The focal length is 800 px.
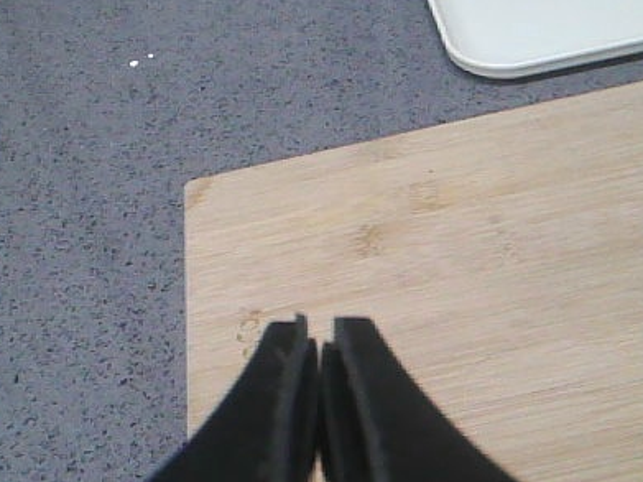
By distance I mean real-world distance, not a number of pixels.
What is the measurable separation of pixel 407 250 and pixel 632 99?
0.137 meters

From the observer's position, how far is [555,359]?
0.293m

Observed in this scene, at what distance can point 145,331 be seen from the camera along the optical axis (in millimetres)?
353

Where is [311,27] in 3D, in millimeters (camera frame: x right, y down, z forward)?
(-6, -132, 491)

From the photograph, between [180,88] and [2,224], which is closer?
[2,224]

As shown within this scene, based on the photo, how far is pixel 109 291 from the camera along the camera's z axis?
1.220ft

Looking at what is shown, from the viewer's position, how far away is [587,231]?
329mm

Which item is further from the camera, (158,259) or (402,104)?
(402,104)

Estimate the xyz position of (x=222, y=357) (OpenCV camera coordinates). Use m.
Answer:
(-0.038, 0.045, 0.317)

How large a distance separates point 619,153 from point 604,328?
94mm

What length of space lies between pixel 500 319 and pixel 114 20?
0.355 metres

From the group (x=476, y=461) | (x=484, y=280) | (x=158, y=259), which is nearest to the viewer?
(x=476, y=461)

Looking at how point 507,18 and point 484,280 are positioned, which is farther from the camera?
point 507,18

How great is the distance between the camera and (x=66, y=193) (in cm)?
42.3

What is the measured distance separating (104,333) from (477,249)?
16.5cm

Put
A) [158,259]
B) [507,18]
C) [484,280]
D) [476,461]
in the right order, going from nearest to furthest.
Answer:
[476,461], [484,280], [158,259], [507,18]

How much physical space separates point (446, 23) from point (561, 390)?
252 mm

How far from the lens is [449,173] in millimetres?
363

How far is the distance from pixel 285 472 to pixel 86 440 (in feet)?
0.870

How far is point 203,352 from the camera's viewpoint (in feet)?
1.047

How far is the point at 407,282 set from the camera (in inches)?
12.85

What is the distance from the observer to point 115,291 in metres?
0.371

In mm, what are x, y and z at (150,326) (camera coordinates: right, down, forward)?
(-74, 37, 354)
